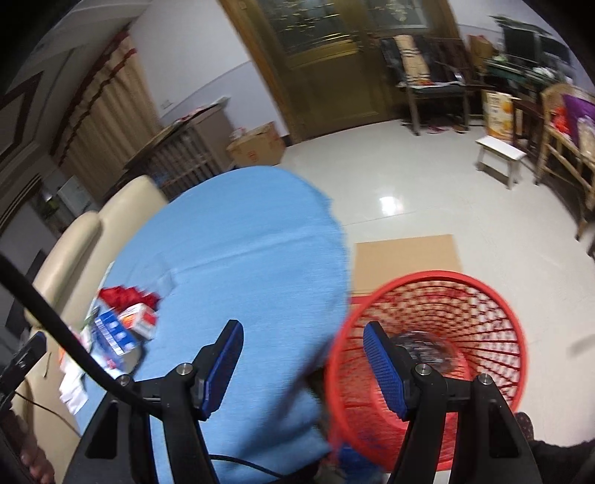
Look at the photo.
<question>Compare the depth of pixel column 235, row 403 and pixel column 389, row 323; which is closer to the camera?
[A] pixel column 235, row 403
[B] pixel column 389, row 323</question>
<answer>[A]</answer>
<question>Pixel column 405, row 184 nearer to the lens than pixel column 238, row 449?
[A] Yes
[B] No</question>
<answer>[B]</answer>
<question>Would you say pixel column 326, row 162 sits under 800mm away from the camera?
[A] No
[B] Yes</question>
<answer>[A]</answer>
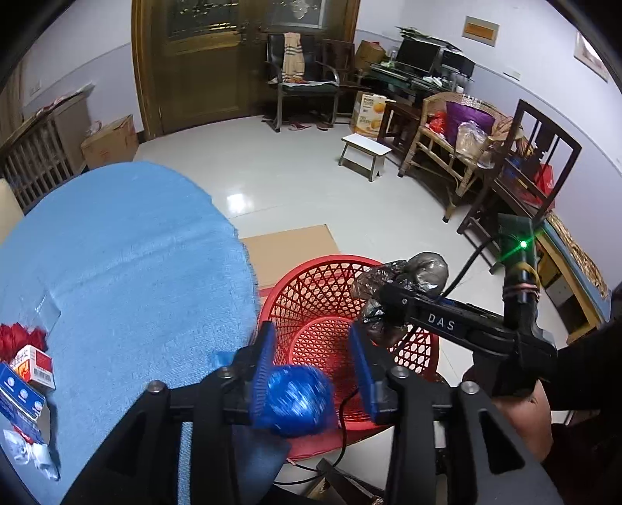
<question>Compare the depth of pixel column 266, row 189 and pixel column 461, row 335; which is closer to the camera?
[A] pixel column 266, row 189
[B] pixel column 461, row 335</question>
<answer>[B]</answer>
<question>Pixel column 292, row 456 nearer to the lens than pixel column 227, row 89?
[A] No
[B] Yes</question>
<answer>[B]</answer>
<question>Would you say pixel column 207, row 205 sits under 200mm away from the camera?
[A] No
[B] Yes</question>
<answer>[A]</answer>
